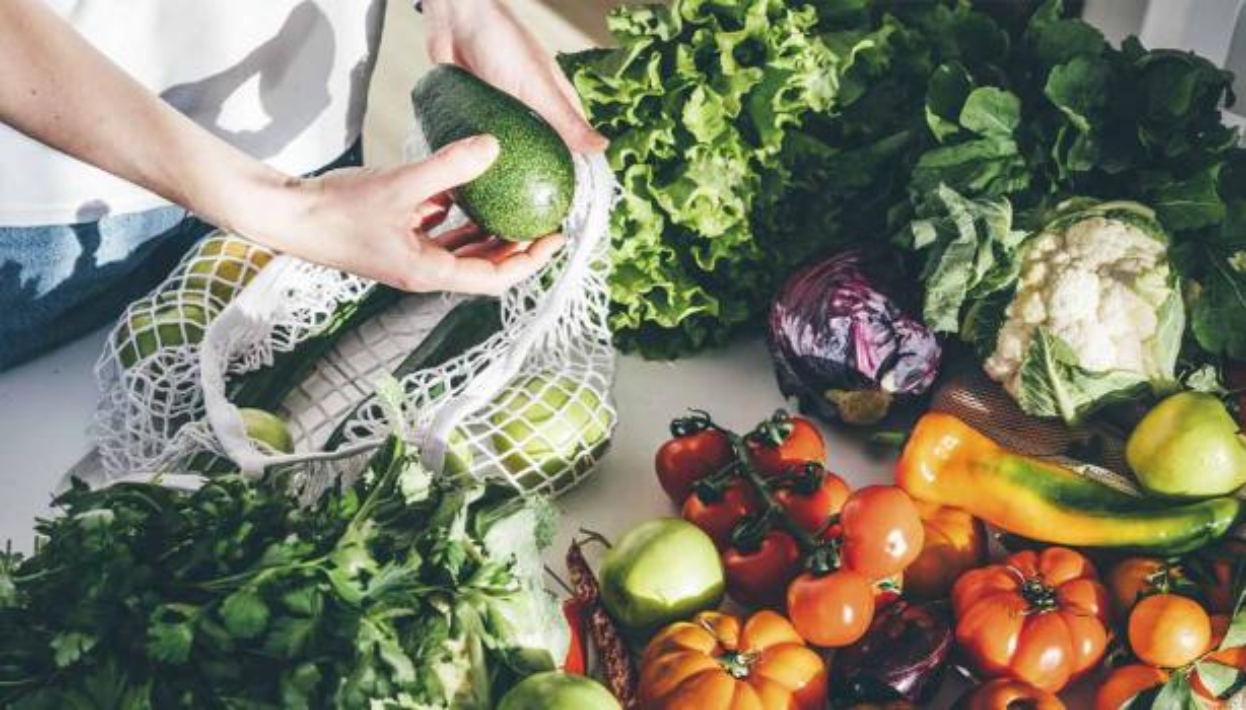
The ribbed orange tomato near column 1033, row 617 has a width of 0.08 m.
The avocado near column 518, row 163 measures 0.06 m across.
The depth at the avocado near column 518, row 163 is 1.10 m.
